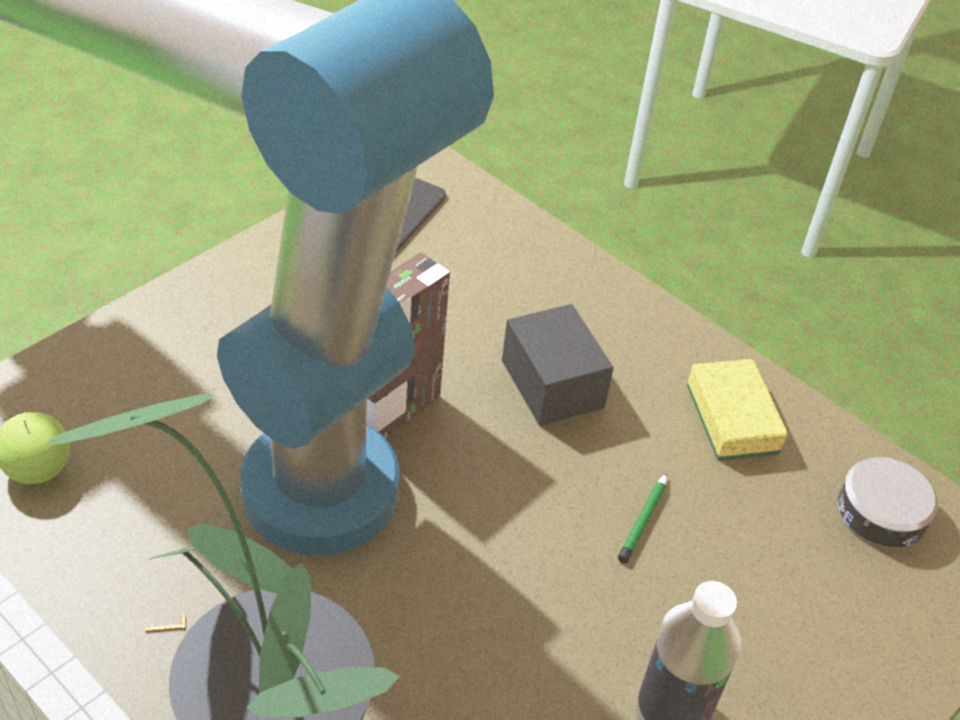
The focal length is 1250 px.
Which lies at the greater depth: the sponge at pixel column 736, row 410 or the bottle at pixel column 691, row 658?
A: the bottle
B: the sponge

B: the sponge

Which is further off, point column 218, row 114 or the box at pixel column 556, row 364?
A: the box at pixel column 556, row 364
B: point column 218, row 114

B: point column 218, row 114

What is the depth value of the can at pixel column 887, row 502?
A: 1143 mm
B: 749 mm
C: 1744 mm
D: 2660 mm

A: 1143 mm

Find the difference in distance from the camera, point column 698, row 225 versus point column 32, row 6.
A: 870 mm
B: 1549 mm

B: 1549 mm

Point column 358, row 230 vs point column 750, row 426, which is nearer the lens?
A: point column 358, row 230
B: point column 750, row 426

A: point column 358, row 230

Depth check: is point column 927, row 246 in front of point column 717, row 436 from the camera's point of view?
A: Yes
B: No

B: No

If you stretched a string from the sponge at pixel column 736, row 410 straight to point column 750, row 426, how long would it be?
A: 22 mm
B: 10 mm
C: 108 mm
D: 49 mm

A: 22 mm

